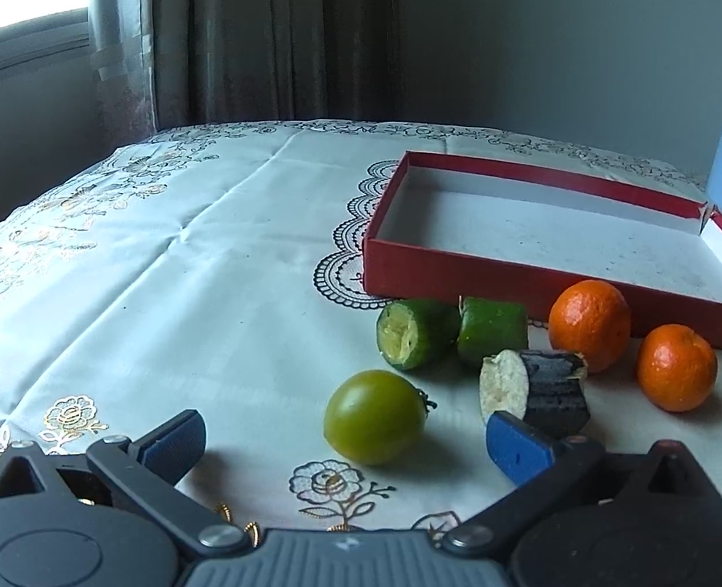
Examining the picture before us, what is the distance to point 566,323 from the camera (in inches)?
6.97

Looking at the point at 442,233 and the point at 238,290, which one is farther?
the point at 442,233

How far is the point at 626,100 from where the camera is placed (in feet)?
3.08

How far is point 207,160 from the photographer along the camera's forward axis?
0.48m

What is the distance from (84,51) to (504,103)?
3.615 ft

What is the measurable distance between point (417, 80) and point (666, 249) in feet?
3.71

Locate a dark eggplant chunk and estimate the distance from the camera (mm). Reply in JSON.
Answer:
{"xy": [536, 391], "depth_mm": 139}

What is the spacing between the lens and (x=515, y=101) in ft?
3.64

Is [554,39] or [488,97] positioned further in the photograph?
[488,97]

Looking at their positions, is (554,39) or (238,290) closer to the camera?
(238,290)

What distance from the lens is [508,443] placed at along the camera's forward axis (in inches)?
4.62

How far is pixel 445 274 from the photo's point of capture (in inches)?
8.48

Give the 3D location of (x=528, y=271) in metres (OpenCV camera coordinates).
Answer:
(0.083, -0.012, 0.201)

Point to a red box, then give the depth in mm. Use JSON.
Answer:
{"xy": [451, 279], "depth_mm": 216}

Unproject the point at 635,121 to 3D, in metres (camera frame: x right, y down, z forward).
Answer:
(0.777, -0.490, 0.951)

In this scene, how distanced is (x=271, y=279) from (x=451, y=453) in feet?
0.50

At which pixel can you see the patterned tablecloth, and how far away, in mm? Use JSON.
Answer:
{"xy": [130, 291], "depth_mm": 240}

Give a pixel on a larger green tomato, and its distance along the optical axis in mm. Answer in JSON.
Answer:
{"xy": [375, 417], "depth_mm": 136}

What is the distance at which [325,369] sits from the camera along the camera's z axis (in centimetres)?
19.0

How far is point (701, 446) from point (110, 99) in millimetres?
940

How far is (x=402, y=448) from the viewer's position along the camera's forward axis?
0.14m
